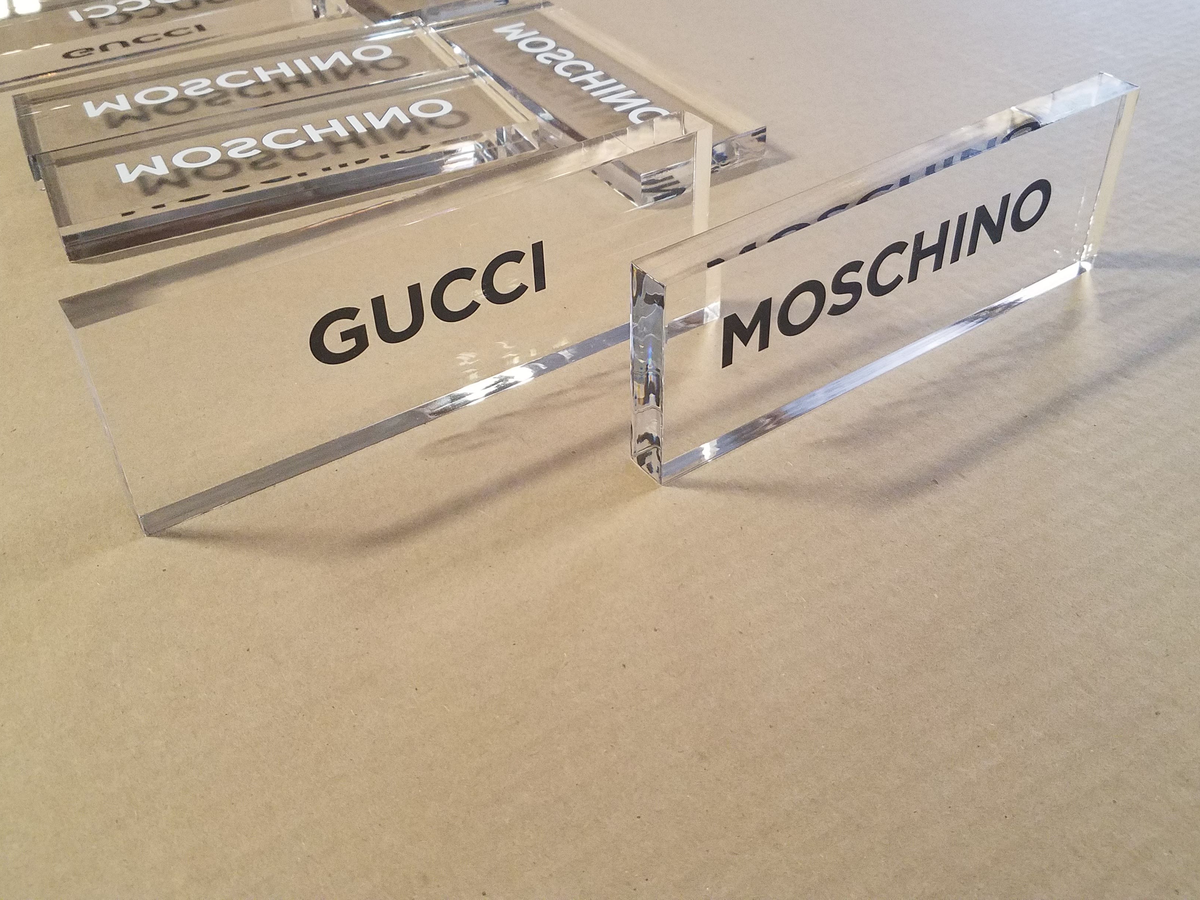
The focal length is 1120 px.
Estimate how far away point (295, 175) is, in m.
0.510
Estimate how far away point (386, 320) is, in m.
0.350
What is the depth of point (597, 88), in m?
0.572
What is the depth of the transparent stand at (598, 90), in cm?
57.9
